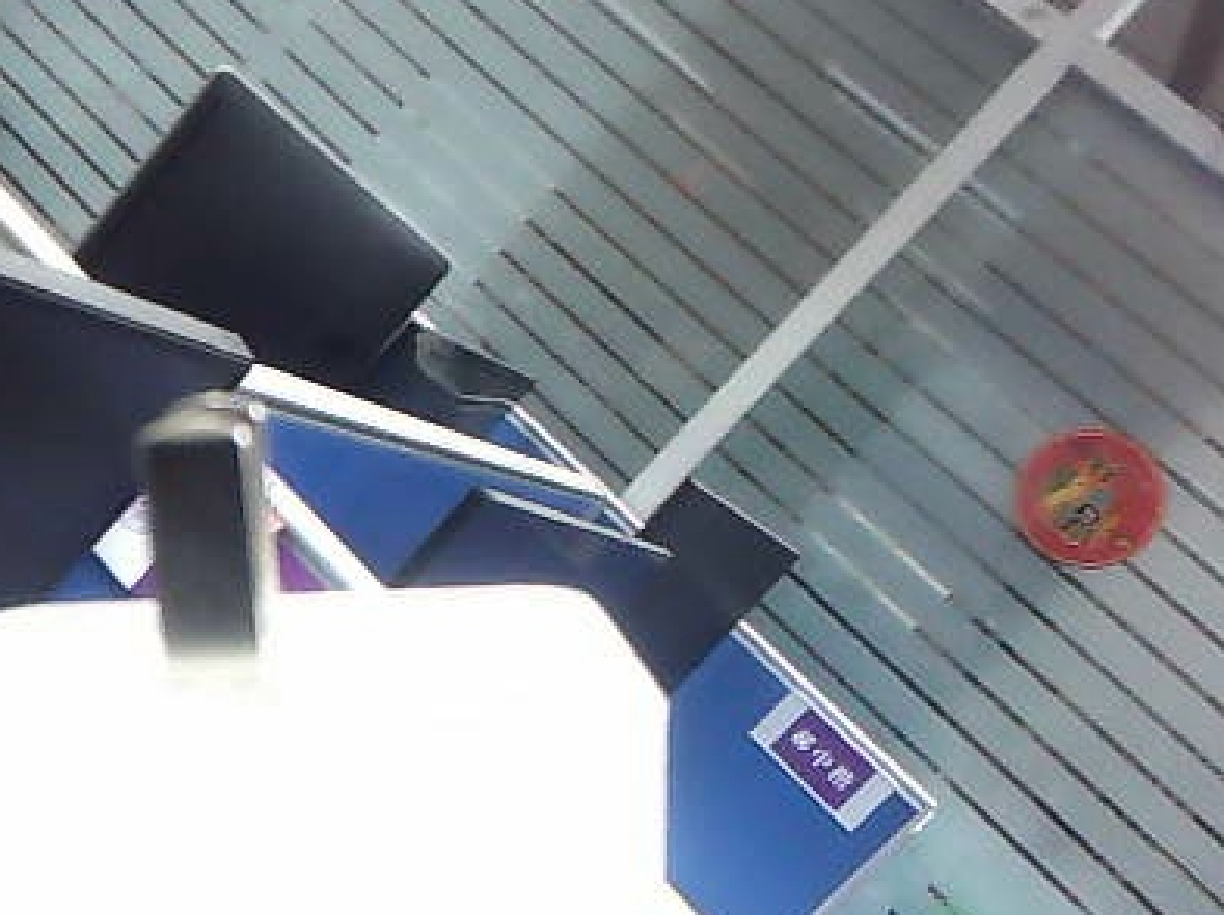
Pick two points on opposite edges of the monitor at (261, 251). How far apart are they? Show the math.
Actual size: about 27.8 cm
Endpoints: (147, 163), (384, 346)
Apparent size = sqrt((384 - 147)^2 + (346 - 163)^2) = 299 px
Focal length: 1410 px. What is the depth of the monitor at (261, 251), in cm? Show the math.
Depth = focal length * actual size / apparent size = 1410 * 27.8 / 299 = 131.1 cm
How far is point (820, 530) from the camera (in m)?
1.693
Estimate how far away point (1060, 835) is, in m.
1.551
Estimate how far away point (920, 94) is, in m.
1.715
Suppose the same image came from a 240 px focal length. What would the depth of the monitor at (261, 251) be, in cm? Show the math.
Depth = focal length * actual size / apparent size = 240 * 27.8 / 299 = 22.3 cm
